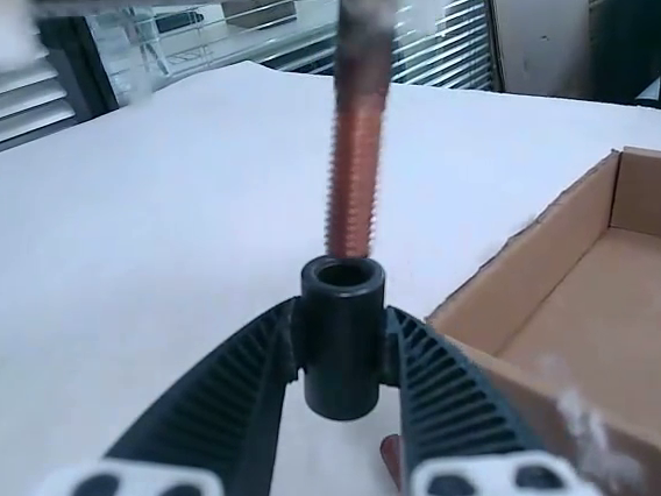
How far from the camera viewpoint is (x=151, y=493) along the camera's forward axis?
7.3cm

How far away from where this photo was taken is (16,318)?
282 millimetres

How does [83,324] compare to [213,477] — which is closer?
[213,477]

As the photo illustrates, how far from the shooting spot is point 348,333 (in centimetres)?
11.5

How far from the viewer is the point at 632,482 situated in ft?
0.40

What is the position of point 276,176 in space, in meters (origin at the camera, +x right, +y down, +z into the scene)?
(-0.038, -0.051, 0.375)

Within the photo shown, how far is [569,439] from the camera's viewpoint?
12.8 centimetres

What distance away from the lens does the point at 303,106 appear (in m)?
0.49

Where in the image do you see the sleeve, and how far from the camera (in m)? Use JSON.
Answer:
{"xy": [342, 340], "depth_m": 0.116}

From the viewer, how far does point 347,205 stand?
9.1cm

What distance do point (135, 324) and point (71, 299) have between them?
0.173 ft

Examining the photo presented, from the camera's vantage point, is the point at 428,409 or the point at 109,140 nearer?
the point at 428,409

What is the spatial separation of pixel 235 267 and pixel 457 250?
0.12m

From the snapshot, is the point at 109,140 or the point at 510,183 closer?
the point at 510,183

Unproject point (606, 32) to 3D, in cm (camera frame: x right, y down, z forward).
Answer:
(64.9, -50.7, 120.3)

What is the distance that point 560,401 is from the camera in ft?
0.42

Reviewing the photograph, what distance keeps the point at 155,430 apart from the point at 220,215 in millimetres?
260

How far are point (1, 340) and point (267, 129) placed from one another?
26.3 centimetres
